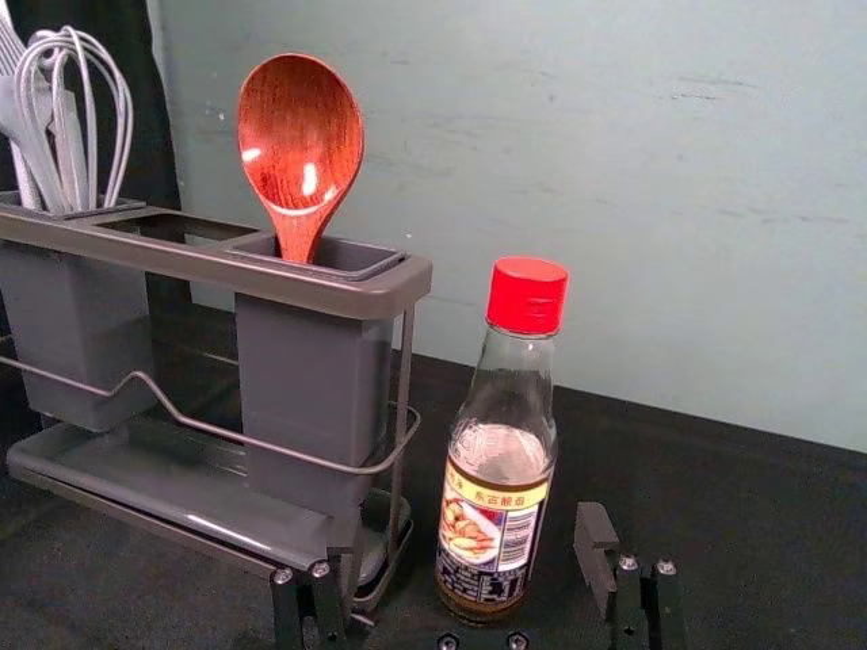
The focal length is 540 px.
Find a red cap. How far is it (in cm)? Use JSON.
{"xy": [529, 285], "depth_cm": 19.0}
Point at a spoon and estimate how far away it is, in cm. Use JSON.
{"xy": [300, 118], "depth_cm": 23.9}
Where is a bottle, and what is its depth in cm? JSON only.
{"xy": [504, 432], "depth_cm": 21.4}
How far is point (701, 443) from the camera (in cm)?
41.7
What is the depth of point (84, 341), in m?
0.270
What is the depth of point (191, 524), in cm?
27.8
